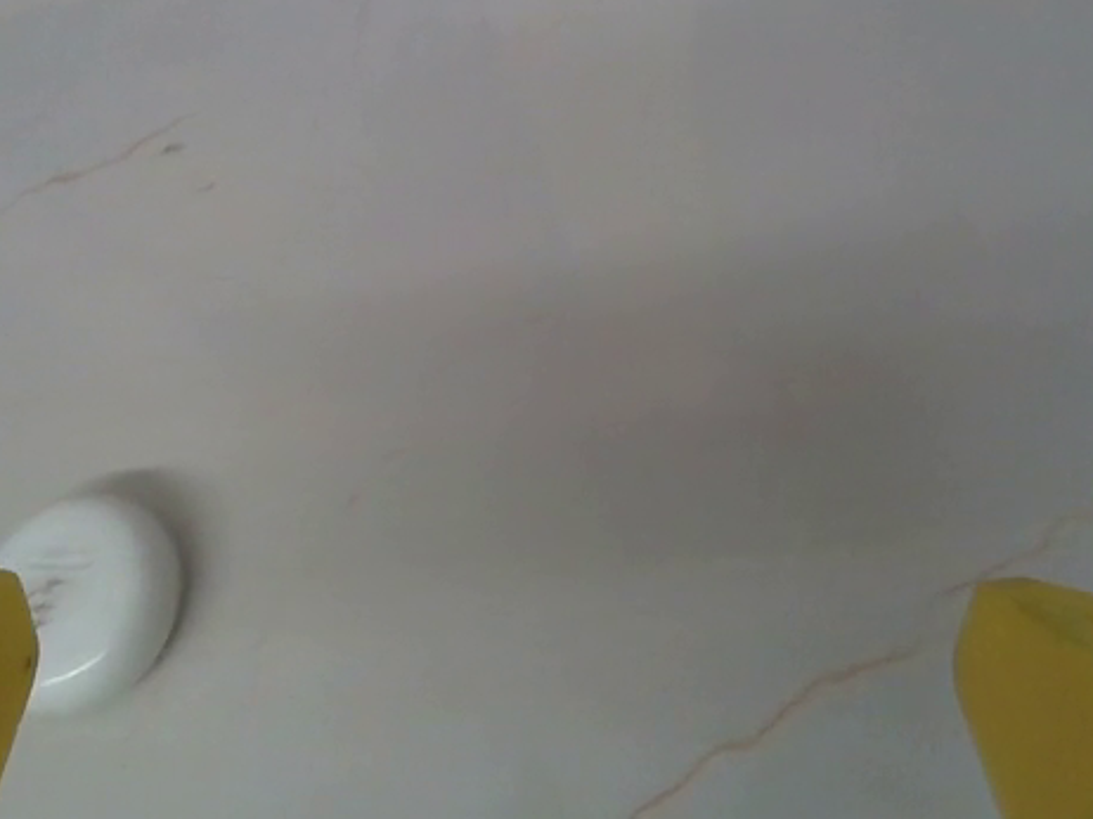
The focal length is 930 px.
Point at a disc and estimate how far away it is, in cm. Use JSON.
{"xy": [91, 600], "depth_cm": 20.9}
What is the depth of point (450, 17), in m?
0.298
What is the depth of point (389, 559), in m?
0.214
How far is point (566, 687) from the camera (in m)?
0.191
